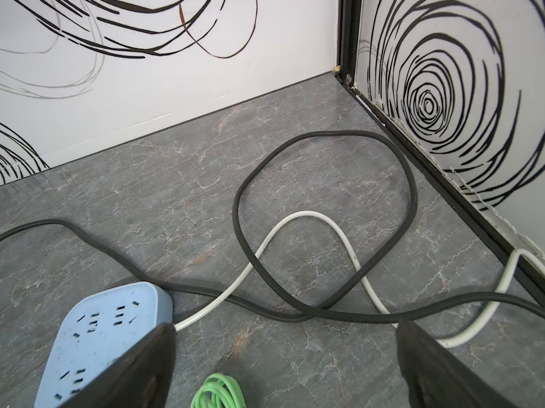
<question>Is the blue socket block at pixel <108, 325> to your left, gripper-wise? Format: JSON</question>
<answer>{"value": true}</answer>
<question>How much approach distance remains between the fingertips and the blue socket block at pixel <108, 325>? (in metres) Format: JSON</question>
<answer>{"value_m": 0.08}</answer>
